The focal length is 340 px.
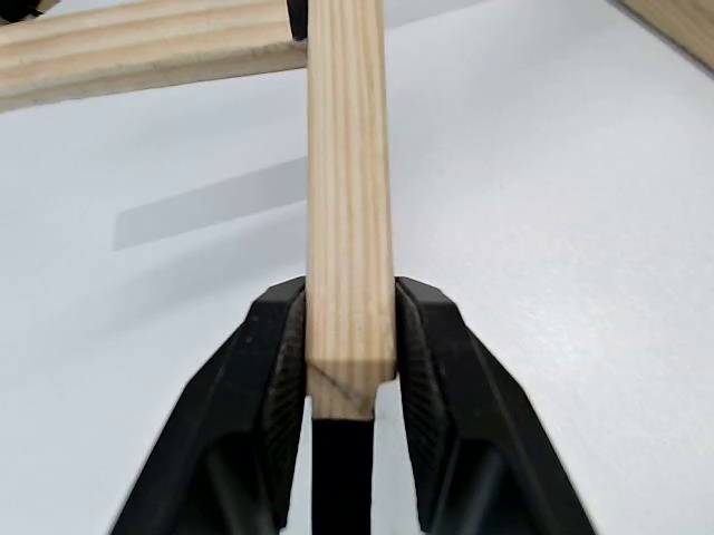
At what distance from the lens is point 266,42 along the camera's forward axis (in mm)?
119

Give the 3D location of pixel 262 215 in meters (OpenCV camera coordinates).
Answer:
(-0.049, -0.033, 0.183)

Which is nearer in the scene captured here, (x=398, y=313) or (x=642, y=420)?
(x=398, y=313)

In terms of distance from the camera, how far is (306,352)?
0.261 ft

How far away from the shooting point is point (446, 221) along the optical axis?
151 mm

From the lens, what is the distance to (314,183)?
0.295 ft

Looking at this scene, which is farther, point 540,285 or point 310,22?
point 540,285

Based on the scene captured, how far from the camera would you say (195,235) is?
0.632ft

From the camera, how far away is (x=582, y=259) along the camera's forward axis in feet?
0.43

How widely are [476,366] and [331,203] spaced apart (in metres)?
0.05

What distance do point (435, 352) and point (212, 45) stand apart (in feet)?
0.42

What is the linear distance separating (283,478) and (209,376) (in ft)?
0.08

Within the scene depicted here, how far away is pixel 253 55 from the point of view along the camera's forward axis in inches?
4.77

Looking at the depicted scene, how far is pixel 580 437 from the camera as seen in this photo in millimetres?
115

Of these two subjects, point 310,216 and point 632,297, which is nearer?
point 310,216

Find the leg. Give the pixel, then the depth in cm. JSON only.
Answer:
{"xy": [349, 168], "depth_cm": 9.1}

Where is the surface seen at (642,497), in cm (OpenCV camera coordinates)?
(9.1, 7.0, 10.6)
